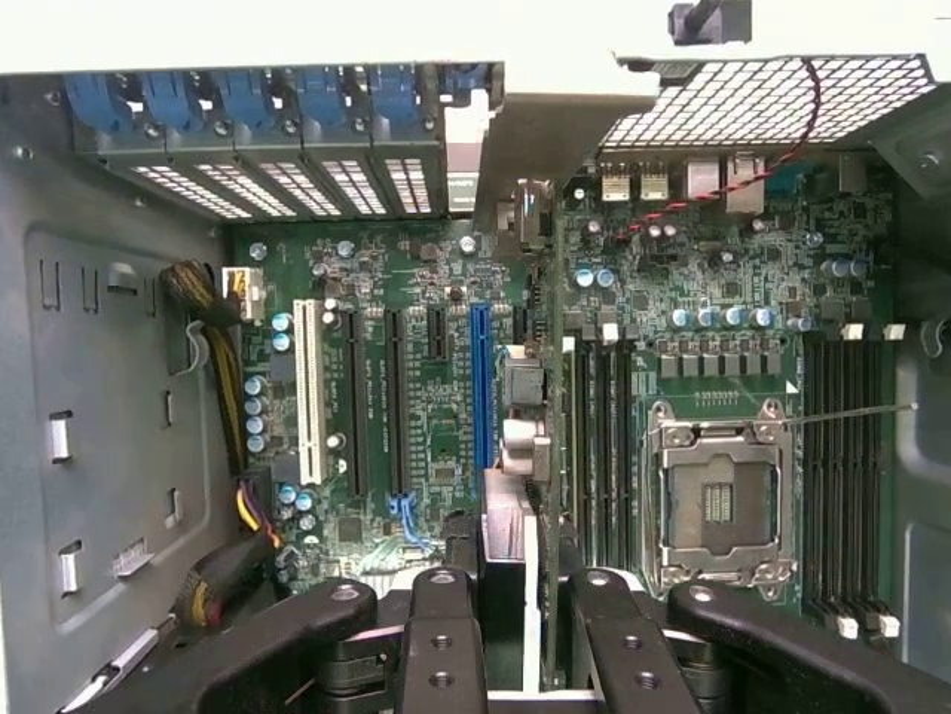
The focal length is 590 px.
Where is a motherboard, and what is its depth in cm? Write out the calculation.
Location: (388, 330)
Endpoints: (245, 387), (806, 387)
Apparent span = 806 − 245 = 561 px
Actual span ≈ 27.3 cm
Depth = focal length × actual span ÷ apparent span = 590 × 27.3 ÷ 561 = 28.7 cm
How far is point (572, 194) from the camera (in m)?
0.276
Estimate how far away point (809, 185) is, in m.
0.281
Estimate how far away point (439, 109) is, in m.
0.172
